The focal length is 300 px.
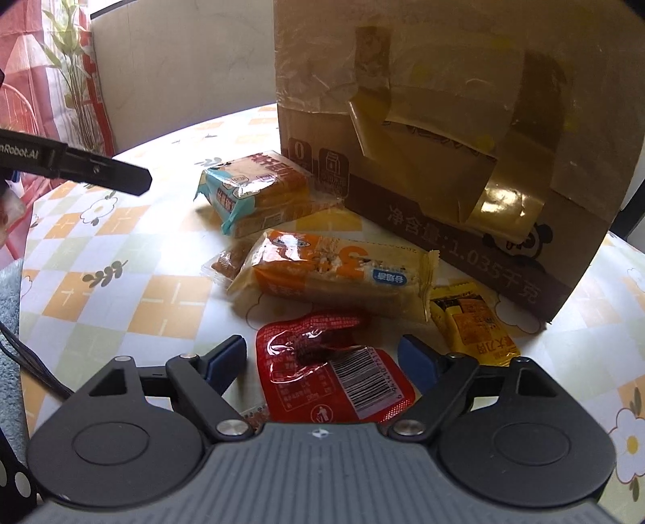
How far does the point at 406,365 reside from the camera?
0.401ft

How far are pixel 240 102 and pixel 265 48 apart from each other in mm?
249

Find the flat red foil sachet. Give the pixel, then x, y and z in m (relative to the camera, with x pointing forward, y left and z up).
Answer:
(330,371), at (0.143, -0.004, -0.050)

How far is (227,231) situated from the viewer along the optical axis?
0.735ft

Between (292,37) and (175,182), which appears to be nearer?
(292,37)

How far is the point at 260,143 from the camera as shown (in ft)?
1.40

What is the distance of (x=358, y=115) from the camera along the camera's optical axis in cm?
15.7

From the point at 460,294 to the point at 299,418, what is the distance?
134 mm

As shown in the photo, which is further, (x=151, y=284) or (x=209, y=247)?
(x=209, y=247)

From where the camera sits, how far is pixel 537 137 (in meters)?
0.12

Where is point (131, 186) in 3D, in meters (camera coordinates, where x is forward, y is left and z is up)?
(0.153, 0.118, 0.052)

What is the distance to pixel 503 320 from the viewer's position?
0.597 feet

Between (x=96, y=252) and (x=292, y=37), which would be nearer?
(x=292, y=37)

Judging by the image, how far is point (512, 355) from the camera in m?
0.15

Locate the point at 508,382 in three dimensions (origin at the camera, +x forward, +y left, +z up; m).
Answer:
(0.069, -0.053, -0.032)

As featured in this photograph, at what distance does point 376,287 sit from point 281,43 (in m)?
0.23

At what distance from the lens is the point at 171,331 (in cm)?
17.9

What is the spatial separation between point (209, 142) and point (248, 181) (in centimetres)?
28.9
